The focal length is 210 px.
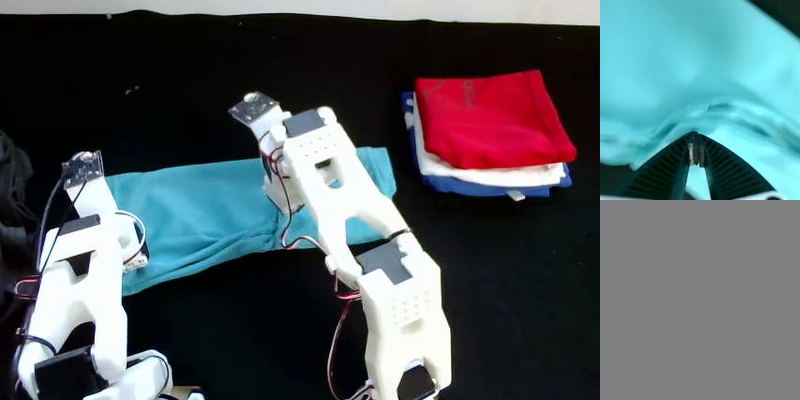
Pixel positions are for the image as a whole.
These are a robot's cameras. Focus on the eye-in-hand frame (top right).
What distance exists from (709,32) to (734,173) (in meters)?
0.087

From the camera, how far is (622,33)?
13.9 cm

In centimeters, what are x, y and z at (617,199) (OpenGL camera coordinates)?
(-2.9, -3.5, -7.5)

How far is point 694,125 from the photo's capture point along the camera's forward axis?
0.492 ft

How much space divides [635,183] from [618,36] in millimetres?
94

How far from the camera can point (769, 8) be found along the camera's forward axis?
0.123 meters

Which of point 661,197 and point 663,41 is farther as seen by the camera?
point 663,41

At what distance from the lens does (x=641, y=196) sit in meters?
0.081

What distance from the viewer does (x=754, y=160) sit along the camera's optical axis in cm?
15.3

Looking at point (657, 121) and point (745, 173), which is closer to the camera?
point (745, 173)

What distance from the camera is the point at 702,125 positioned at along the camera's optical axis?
0.490 ft

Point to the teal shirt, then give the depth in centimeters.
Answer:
(700, 62), 14.2 centimeters

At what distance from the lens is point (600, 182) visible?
0.567 feet

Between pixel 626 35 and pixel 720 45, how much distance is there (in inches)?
2.37

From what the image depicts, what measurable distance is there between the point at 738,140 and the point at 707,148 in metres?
0.045

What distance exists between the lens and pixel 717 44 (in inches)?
5.44

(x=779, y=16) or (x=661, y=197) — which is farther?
(x=779, y=16)

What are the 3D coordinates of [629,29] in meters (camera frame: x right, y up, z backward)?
(-0.044, 0.044, -0.138)
